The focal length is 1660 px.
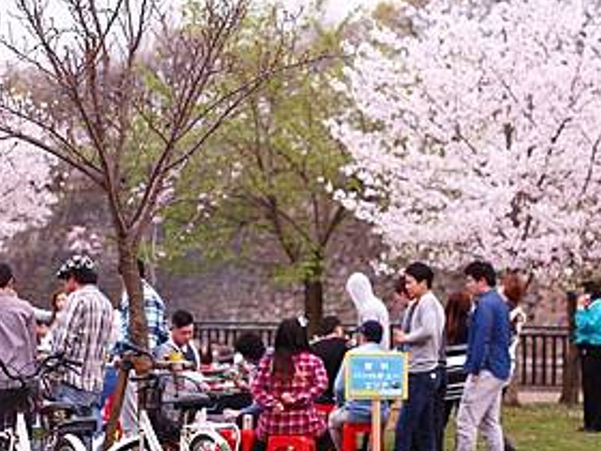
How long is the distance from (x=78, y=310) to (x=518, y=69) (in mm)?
14550

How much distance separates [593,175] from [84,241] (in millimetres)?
26420

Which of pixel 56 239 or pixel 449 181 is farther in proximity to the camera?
pixel 56 239

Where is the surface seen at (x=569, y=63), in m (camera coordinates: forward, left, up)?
(24.34, -3.94, 2.37)

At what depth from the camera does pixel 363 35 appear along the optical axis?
1341 inches

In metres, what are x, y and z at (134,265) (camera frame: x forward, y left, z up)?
(12.27, 1.23, -0.29)

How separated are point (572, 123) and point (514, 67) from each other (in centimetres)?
133

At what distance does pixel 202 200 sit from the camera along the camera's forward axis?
3122cm

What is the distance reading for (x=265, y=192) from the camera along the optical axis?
99.1 feet

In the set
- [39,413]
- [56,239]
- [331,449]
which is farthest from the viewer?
[56,239]

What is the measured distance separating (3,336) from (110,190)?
1.53 metres

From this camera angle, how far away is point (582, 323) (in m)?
19.3

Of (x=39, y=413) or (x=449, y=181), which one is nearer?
(x=39, y=413)

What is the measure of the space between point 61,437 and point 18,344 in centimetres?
148

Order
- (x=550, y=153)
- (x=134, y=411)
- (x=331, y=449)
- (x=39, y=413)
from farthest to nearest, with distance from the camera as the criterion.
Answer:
(x=550, y=153) > (x=331, y=449) > (x=134, y=411) > (x=39, y=413)

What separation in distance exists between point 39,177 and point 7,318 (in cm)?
2790

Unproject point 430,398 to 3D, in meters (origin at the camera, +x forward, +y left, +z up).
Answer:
(13.99, -1.09, -1.46)

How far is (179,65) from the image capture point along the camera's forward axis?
13.5m

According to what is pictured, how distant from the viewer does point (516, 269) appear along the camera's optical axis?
2317 centimetres

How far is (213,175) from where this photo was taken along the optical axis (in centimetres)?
3057

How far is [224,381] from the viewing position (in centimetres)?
1411

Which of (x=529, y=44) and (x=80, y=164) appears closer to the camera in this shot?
(x=80, y=164)

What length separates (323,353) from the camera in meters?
15.7
